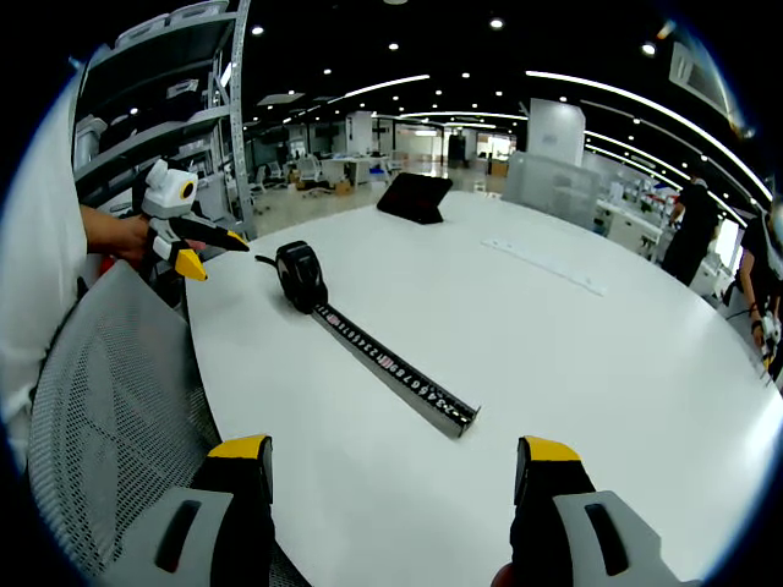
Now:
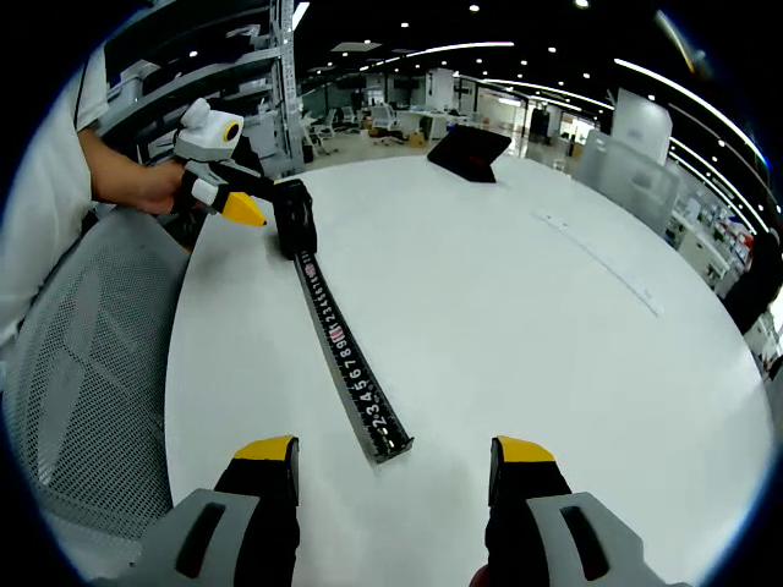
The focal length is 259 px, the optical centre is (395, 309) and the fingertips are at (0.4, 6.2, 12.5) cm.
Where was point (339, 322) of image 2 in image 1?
[382, 352]
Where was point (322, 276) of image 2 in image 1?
[349, 322]
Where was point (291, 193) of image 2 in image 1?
[299, 255]
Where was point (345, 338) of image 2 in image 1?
[395, 362]
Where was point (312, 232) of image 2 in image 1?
[323, 289]
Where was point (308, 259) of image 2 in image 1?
[326, 311]
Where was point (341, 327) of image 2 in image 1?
[387, 355]
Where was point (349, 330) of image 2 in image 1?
[395, 355]
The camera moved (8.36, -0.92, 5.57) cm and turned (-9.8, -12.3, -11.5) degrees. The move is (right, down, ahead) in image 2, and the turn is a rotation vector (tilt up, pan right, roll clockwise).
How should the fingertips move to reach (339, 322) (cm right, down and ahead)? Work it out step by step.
In image 1: (382, 352)
Lens distortion: small
With the camera's turn undone = (382, 352) rotated by (9.8, 12.3, 11.5) degrees = (434, 310)
Parallax in x = 434 - 339 = 95 px
Pixels from centre = 434 - 395 = 39 px
Depth = (focal length * move right - pixels from centre * move ahead) / parallax = (259 * 8.36 - 39 * 5.57) / 95 = (2165.24 - 217.23) / 95 = 1948.01 / 95 = 20.5 cm
Right of the camera = (x - centre x) * depth / focal length = (339 - 395) * 20.5 / 259 = -4.4 cm
Down from the camera = (y - centre y) * depth / focal length = (322 - 309) * 20.5 / 259 = 1.0 cm
From the fingertips = (right, down, depth) - fingertips = (-4.4, 1.0, 20.5) - (0.4, 6.2, 12.5) = (-4.8, -5.2, 8.0) cm
Between the fingers? no
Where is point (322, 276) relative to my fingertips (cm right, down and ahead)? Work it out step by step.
In image 1: (349, 322)
Lens distortion: small
With the camera's turn undone = (349, 322) rotated by (9.8, 12.3, 11.5) degrees = (408, 274)
Parallax in x = 408 - 322 = 86 px
Pixels from centre = 408 - 395 = 13 px
Depth = (focal length * move right - pixels from centre * move ahead) / parallax = (259 * 8.36 - 13 * 5.57) / 86 = (2165.24 - 72.41) / 86 = 2092.83 / 86 = 24.3 cm
Right of the camera ≈ -7.1 cm
Down from the camera ≈ -3.2 cm
From the fingertips = (right, down, depth) - fingertips = (-7.1, -3.2, 24.3) - (0.4, 6.2, 12.5) = (-7.5, -9.4, 11.8) cm
Between the fingers? no
